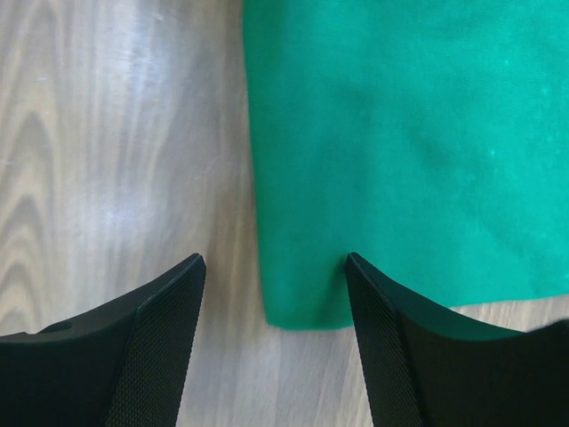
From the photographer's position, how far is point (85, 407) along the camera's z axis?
6.6cm

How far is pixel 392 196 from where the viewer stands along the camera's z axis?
0.17 metres

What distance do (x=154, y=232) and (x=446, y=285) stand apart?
14.3cm

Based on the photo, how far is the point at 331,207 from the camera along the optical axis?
0.16 metres

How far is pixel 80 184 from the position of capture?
152 millimetres

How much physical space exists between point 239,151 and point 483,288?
0.14 metres

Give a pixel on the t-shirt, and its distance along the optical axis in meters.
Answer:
[409,151], 0.164 meters

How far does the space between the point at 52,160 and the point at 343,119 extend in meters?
0.13

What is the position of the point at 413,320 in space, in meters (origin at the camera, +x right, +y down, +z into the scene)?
(0.028, 0.023, 0.078)

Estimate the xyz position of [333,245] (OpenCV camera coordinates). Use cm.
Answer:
(2.2, 1.4, 16.5)

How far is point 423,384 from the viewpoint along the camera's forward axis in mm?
66

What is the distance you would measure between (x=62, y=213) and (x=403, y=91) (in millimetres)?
161

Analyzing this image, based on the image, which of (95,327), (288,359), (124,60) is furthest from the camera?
(288,359)

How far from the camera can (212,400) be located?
0.17 metres

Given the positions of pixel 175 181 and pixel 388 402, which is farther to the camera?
pixel 175 181

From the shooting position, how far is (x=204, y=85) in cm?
15.3

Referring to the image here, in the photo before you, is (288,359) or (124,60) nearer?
(124,60)

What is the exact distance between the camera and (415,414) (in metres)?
0.07
